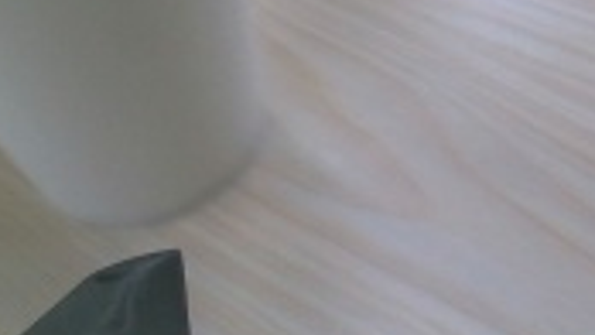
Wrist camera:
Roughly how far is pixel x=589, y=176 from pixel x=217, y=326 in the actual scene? Roughly 8.7cm.
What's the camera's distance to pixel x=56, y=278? Maybe 16.2cm.
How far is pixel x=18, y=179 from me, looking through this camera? 18.3cm.
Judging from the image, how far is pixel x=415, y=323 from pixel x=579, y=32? The distance is about 9.5cm.
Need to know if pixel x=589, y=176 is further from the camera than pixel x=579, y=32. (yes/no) No
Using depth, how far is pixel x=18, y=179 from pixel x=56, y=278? Somewhere around 3.2cm.
